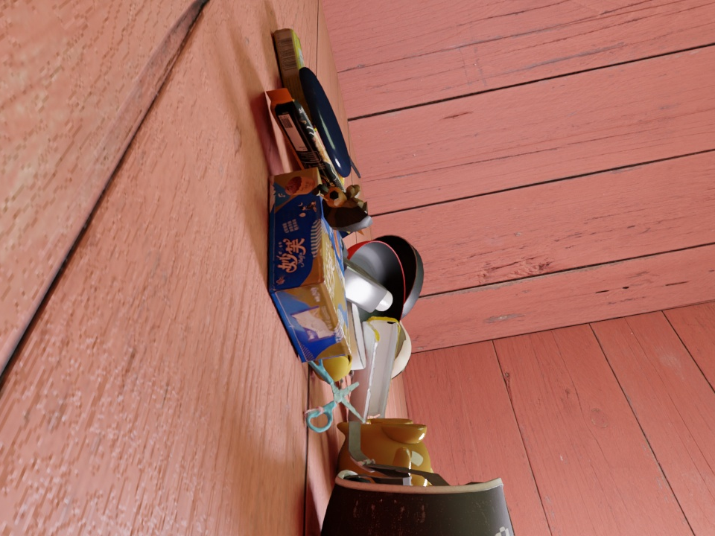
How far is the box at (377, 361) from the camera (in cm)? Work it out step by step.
Edges: (384, 316), (366, 418)
Real span: about 18.2 cm
Span in pixels = sqrt((384 - 366)^2 + (418 - 316)^2) = 104 px
Focal length: about 680 px
Distance = focal length * real span / span in pixels = 680 * 18.2 / 104 = 119.0 cm
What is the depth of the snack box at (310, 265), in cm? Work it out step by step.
Edges: (294, 171), (316, 361)
Real span: about 24.9 cm
Span in pixels = sqrt((316 - 294)^2 + (361 - 171)^2) = 191 px
Distance = focal length * real span / span in pixels = 680 * 24.9 / 191 = 88.6 cm
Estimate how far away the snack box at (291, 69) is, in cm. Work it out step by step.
Edges: (290, 28), (306, 113)
Real span: about 15.8 cm
Span in pixels = sqrt((306 - 290)^2 + (113 - 28)^2) = 86 px
Distance = focal length * real span / span in pixels = 680 * 15.8 / 86 = 124.9 cm
